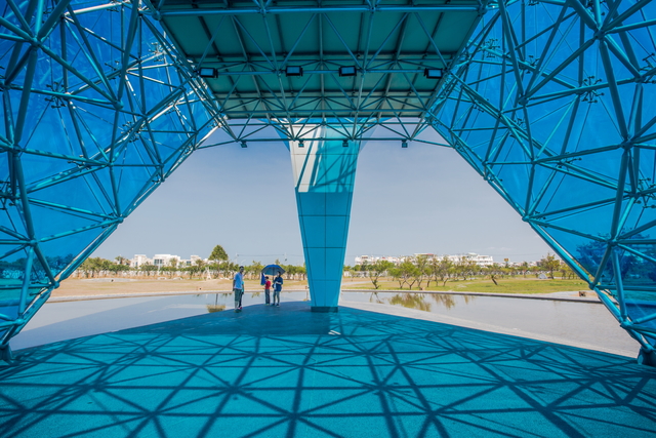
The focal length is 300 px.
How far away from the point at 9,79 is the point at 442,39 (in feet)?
49.6

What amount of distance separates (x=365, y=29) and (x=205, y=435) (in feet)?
47.1

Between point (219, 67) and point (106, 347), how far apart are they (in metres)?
12.8

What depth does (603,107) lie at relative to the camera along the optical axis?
11.4 metres

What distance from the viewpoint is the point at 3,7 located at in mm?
7957

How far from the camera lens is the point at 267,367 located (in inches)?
348

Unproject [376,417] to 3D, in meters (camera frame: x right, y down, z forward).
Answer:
(0.97, 3.96, 6.04)

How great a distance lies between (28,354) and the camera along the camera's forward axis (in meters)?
10.3

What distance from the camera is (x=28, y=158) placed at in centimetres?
1029

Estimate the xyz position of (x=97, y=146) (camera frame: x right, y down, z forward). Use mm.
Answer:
(-8849, -2799, 11656)

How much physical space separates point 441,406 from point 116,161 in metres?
16.6

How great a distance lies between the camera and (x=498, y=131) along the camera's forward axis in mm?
17062

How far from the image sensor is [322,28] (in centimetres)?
1265

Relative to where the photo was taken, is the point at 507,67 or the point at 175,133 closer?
the point at 507,67

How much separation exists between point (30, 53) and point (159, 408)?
8373 mm

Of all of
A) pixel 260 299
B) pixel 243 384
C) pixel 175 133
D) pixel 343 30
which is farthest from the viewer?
pixel 260 299

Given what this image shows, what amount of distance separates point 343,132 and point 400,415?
17784 millimetres

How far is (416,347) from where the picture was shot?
11.2 meters

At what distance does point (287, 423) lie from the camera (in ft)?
19.0

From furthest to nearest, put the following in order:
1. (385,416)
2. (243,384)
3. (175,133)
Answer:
(175,133)
(243,384)
(385,416)

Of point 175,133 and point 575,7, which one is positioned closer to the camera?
point 575,7

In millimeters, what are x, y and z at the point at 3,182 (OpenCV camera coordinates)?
(-10143, -1154, 9477)

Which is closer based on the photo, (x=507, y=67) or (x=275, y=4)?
(x=275, y=4)
